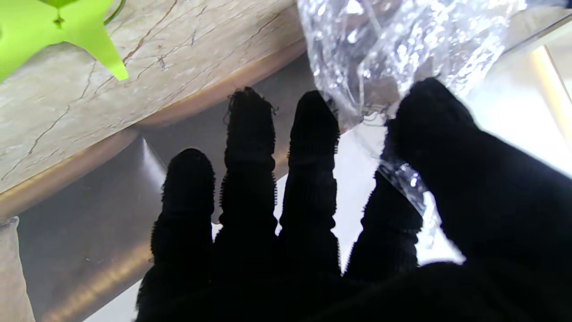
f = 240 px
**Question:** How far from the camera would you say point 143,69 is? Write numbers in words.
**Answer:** Ten inches.

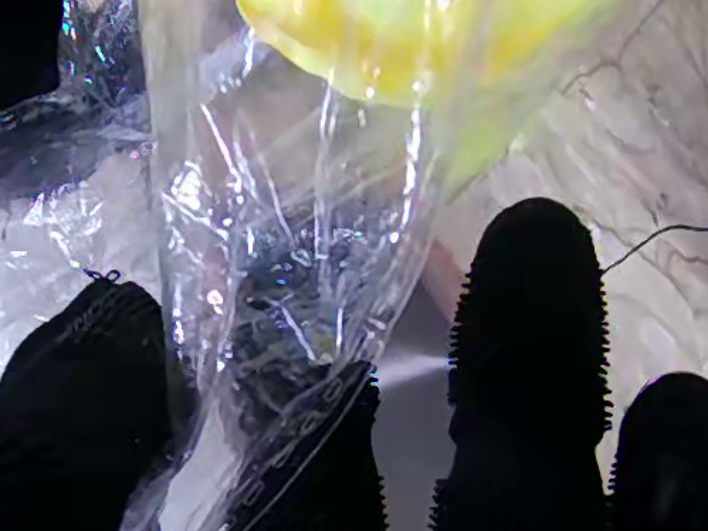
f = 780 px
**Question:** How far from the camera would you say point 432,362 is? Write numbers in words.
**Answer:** Twenty-three inches.

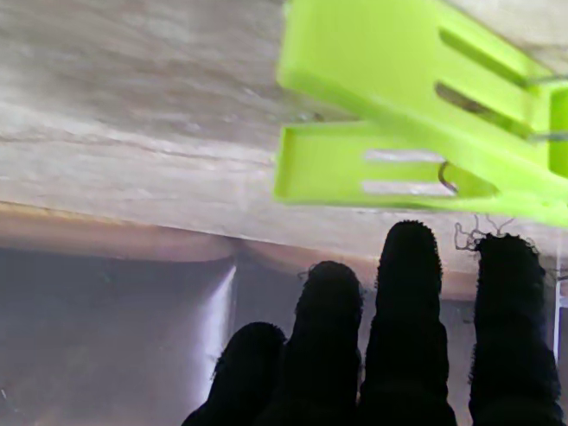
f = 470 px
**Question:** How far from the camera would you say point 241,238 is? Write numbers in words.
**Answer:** Twenty inches.

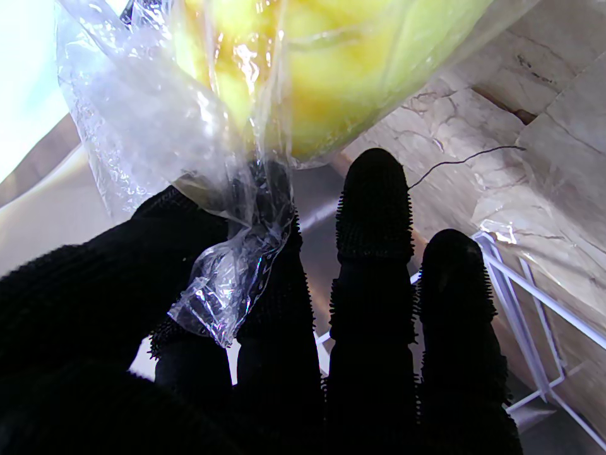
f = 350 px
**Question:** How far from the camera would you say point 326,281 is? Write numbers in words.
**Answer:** Twenty-two inches.

